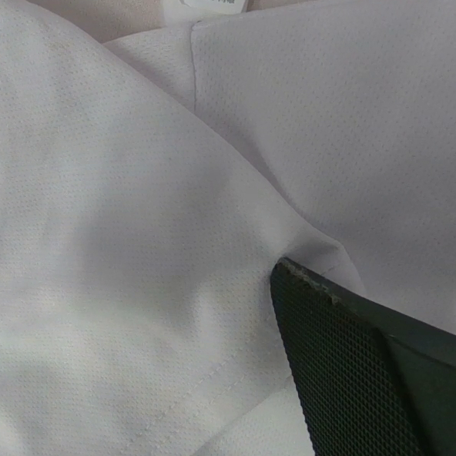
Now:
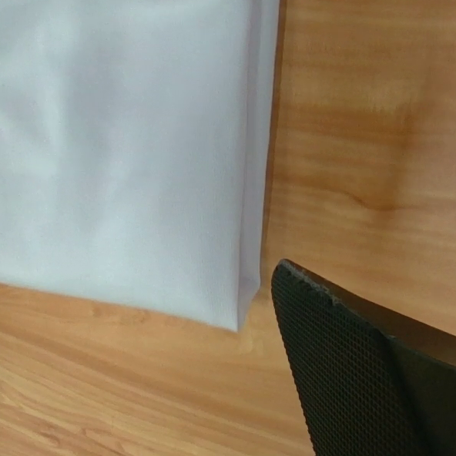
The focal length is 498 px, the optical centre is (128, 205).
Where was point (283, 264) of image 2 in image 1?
on the gripper
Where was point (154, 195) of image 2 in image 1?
out of view
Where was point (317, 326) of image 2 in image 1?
on the gripper
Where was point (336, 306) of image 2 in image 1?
on the gripper
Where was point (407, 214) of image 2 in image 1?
out of view
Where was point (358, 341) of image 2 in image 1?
on the gripper
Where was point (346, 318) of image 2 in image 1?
on the gripper
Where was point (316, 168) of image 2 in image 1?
out of view
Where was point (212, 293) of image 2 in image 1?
out of view
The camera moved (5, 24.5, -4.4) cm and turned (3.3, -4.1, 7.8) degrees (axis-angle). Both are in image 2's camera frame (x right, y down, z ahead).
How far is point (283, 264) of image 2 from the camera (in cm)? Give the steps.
In image 1: it moves with the camera, so can't triangulate
Depth by eye ≈ 14.2 cm
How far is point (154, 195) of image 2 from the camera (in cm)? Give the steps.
In image 1: out of view, so can't triangulate
Depth by eye ≈ 22.4 cm
